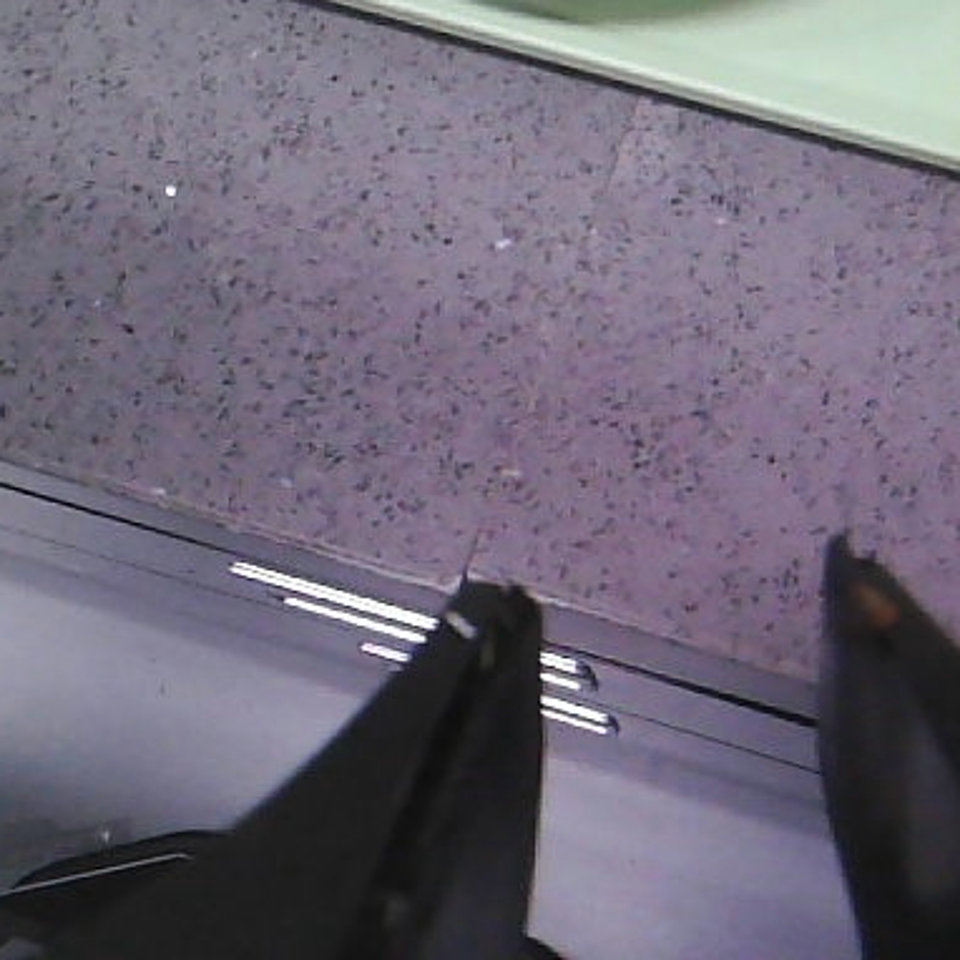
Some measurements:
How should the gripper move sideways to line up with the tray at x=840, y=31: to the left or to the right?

Right

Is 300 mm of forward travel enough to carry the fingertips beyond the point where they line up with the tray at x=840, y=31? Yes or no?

Yes

